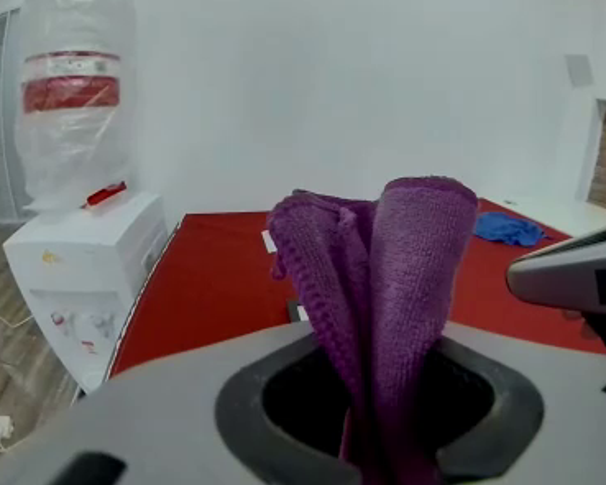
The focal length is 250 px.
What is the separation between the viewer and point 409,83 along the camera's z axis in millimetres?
660

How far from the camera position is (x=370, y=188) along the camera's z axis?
820mm

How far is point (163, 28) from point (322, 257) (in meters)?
0.798

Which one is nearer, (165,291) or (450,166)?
(165,291)

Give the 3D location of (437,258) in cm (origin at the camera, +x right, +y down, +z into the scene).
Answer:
(4.2, 0.7, 7.1)

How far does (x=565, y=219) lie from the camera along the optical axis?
721 millimetres

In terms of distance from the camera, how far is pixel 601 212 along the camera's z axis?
78.9cm

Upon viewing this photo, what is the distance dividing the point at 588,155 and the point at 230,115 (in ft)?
6.726

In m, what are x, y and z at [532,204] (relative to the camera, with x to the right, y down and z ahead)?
(1.113, -0.142, 0.875)

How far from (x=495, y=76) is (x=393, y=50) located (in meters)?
0.526

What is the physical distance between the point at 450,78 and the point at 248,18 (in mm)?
717

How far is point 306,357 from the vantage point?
7.6 centimetres

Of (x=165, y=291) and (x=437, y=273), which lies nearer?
(x=437, y=273)

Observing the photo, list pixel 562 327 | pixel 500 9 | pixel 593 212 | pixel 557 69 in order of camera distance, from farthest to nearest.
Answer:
pixel 593 212 > pixel 557 69 > pixel 500 9 > pixel 562 327

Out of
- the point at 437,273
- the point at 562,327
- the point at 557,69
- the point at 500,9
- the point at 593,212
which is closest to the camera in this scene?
the point at 437,273

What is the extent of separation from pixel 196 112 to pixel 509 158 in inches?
51.89

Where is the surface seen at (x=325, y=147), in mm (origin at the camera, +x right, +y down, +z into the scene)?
(62, -292, 728)

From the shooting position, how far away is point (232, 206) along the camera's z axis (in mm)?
767

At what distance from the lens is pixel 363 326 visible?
0.270 ft

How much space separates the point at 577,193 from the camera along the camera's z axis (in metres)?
1.003

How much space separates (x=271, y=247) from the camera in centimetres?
60.2

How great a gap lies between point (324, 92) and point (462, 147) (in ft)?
2.005
